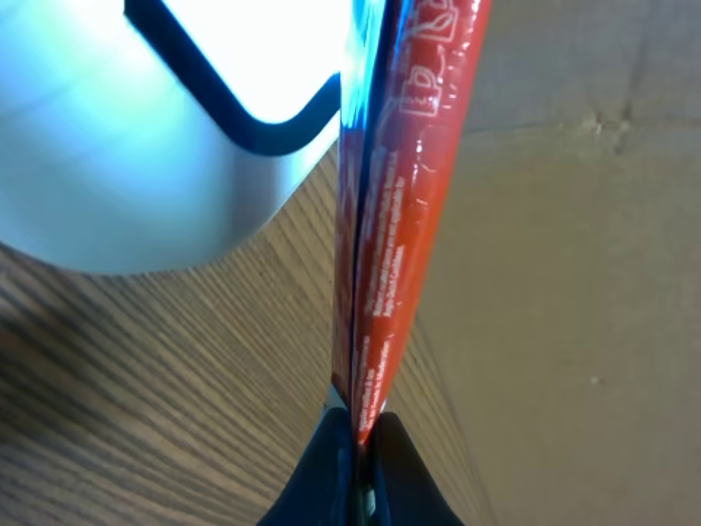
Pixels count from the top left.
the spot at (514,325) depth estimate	30 cm.
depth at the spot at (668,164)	19 cm.
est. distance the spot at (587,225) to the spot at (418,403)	17 cm.
